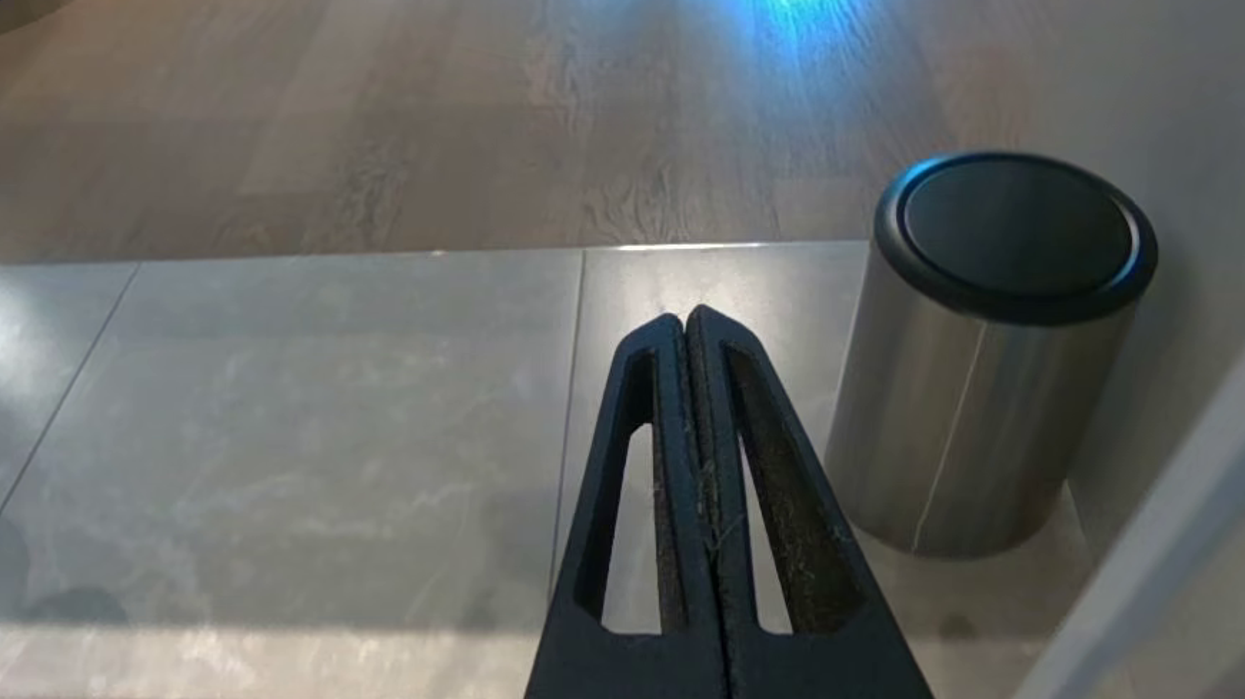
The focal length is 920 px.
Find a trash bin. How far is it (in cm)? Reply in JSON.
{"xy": [1012, 259], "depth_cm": 67.0}
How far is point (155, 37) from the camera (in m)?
1.597
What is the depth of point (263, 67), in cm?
149.8
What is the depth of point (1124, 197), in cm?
69.9
